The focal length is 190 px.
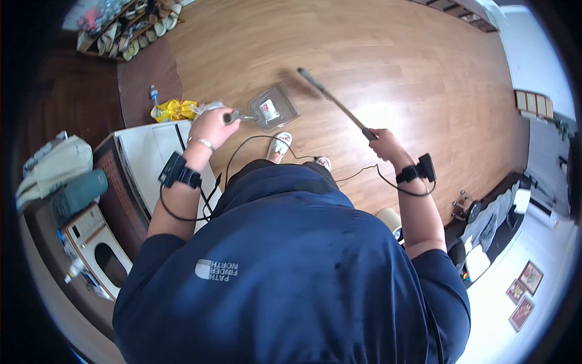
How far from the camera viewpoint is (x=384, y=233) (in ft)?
0.754

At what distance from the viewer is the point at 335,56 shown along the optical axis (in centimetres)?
116.6

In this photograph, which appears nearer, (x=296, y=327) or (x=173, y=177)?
(x=296, y=327)

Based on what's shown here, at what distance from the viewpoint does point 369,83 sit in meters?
1.245

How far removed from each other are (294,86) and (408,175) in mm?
1072

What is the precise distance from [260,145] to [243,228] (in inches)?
46.08

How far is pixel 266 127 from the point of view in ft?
3.988

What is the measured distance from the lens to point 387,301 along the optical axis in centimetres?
15.4

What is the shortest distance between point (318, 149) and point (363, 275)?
1.243 meters

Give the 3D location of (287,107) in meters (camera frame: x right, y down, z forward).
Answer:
(-0.079, -0.496, 1.219)

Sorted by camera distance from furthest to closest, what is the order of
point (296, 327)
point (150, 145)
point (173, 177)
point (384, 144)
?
point (150, 145), point (384, 144), point (173, 177), point (296, 327)

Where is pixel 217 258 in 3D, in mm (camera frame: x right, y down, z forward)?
(-84, 81, 164)

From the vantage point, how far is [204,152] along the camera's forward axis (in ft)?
1.159

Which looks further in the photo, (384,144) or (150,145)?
(150,145)

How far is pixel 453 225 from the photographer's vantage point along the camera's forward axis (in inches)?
73.08

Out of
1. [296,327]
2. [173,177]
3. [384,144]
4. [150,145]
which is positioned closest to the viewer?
[296,327]

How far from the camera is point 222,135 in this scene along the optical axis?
1.263 feet

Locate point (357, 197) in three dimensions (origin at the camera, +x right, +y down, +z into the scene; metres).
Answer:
(0.524, 0.169, 1.614)

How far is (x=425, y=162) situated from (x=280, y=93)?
1.073m

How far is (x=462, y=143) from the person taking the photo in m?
1.570

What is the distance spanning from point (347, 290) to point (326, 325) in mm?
46

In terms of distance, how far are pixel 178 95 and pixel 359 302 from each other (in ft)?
5.084
